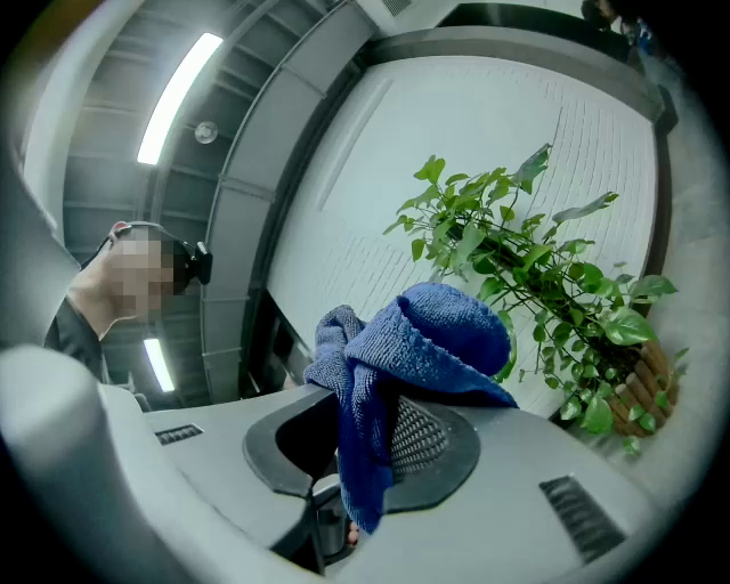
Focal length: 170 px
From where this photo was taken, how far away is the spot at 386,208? I'd say 1.38 metres.
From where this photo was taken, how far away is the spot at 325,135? I'd say 1.87 metres.
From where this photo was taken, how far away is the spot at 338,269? I'd say 1.71 metres.
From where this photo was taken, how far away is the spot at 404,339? I'd say 0.08 metres.
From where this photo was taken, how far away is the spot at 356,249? I'd say 1.57 metres.
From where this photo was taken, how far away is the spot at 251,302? I'd say 2.66 metres.
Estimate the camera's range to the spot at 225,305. It's 2.02 metres away.
